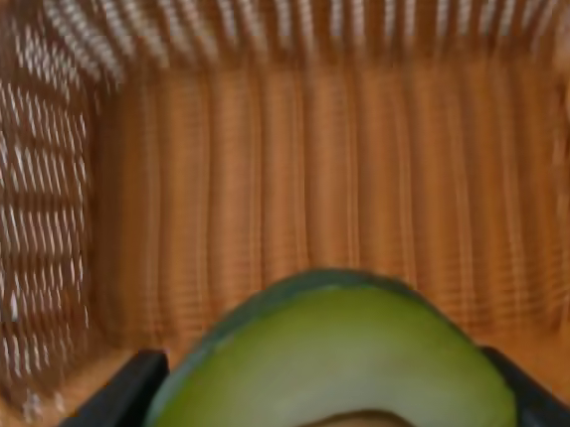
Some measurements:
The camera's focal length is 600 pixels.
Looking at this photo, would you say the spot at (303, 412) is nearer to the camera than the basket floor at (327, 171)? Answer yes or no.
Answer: yes
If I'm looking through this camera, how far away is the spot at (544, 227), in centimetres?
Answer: approximately 28.7 cm
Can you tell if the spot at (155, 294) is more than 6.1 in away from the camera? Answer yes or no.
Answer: yes
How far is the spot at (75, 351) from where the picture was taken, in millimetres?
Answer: approximately 285 mm
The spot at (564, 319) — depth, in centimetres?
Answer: approximately 28.1 cm
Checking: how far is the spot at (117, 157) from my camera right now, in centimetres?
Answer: approximately 30.9 cm
